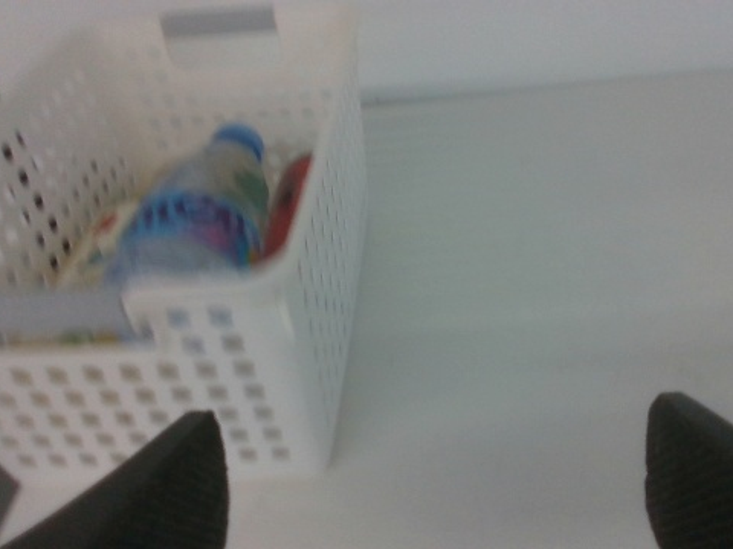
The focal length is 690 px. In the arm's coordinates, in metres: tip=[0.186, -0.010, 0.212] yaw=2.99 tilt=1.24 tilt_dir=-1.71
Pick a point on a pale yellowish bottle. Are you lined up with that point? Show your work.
Pale yellowish bottle: pixel (86, 252)
Where the gripper would land, going straight down: below the image
Error right in the image ≈ -0.215 m
Error up in the image ≈ 0.267 m
Image right, in the arm's axes = (cos(yaw), sin(yaw)) = (cos(2.99), sin(2.99)) = (-0.989, 0.151)
Image up, in the arm's axes = (-sin(yaw), cos(yaw)) = (-0.151, -0.989)
Move = error right * image right + error up * image up = -0.215 * (-0.989, 0.151) + 0.267 * (-0.151, -0.989) = (0.172, -0.297) m
New position = tip + move = (0.186, -0.010) + (0.172, -0.297) = (0.358, -0.307) m
Length of the move = sqrt(0.172^2 + (-0.297)^2) = 0.343 m
Lined up (within 0.02 m)? 0.343 >= 0.02, so no
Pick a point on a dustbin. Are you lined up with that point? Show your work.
Dustbin: pixel (322, 288)
Where the gripper would land, going straight down: below the image
Error right in the image ≈ -0.055 m
Error up in the image ≈ 0.178 m
Image right, in the arm's axes = (cos(yaw), sin(yaw)) = (cos(2.99), sin(2.99)) = (-0.989, 0.151)
Image up, in the arm's axes = (-sin(yaw), cos(yaw)) = (-0.151, -0.989)
Move = error right * image right + error up * image up = -0.055 * (-0.989, 0.151) + 0.178 * (-0.151, -0.989) = (0.028, -0.184) m
New position = tip + move = (0.186, -0.010) + (0.028, -0.184) = (0.214, -0.194) m
Length of the move = sqrt(0.028^2 + (-0.184)^2) = 0.186 m
Lined up (within 0.02 m)? 0.186 >= 0.02, so no
